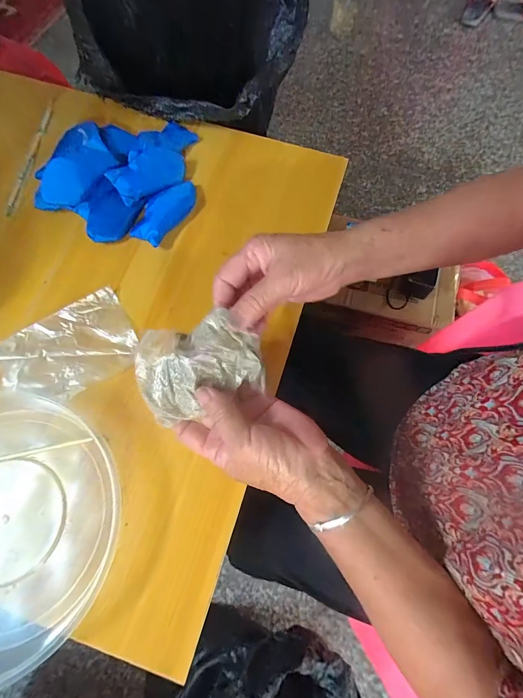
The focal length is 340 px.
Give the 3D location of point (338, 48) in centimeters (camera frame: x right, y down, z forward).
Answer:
(29.0, -112.8, 127.3)

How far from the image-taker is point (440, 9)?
1351 millimetres

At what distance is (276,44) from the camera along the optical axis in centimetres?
47.9

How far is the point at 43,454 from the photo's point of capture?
34.2 cm

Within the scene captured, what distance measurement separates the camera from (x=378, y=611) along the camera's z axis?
247mm

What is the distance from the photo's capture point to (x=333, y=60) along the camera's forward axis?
1267mm

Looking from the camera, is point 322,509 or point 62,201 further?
point 62,201

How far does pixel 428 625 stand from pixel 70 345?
406mm

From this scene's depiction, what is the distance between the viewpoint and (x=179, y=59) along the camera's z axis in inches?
24.92

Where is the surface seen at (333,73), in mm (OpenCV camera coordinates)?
(269, -1021, 1259)

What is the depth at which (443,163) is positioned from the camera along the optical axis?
110.6 centimetres

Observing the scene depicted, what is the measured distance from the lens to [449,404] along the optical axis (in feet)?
1.138

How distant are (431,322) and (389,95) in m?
1.031

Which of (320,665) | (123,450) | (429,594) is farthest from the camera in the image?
(320,665)

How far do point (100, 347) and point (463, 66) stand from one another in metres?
1.618

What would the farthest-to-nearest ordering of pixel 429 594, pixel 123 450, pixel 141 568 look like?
1. pixel 123 450
2. pixel 141 568
3. pixel 429 594

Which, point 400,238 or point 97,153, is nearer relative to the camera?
point 400,238

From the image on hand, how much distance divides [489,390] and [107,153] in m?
0.481

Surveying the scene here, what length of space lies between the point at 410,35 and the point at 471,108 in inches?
17.24

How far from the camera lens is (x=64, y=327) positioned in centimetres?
38.1

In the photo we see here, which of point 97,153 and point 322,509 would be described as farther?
point 97,153

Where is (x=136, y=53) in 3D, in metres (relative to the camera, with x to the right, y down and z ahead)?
(-0.223, -0.523, 0.601)

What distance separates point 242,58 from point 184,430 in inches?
28.88
